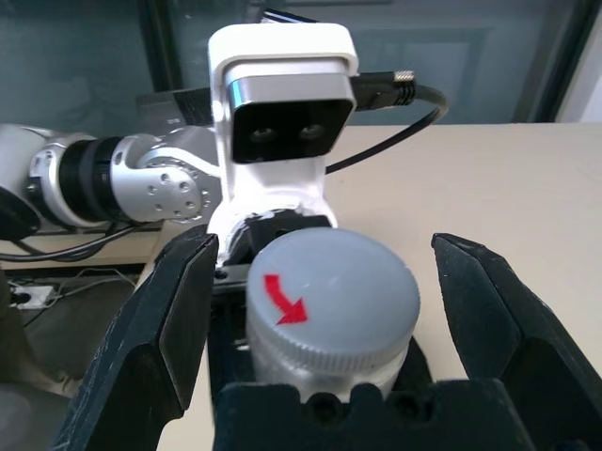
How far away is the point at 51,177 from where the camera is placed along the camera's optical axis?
0.243 meters

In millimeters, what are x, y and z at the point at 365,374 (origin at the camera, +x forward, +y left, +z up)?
(98, -19, -39)

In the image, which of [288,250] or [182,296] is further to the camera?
[288,250]

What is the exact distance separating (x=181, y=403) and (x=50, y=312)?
1.336 meters

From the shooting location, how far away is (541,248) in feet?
1.368

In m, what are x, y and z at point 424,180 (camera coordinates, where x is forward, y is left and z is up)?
(0.551, -0.198, 0.070)

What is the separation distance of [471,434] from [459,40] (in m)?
1.171

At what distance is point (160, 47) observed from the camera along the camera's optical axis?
90.7 cm

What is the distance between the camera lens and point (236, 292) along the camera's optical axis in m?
0.158

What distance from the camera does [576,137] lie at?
0.699 meters

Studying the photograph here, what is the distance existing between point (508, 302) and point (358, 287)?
1.58 inches

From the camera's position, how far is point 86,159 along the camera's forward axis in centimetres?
24.4

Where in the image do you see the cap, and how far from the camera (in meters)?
(330, 296), 0.108 meters

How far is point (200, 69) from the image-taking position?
0.977 meters

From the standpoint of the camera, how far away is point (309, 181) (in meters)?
0.188

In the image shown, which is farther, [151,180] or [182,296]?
[151,180]

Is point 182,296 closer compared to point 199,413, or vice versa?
point 182,296

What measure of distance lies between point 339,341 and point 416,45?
1.097m
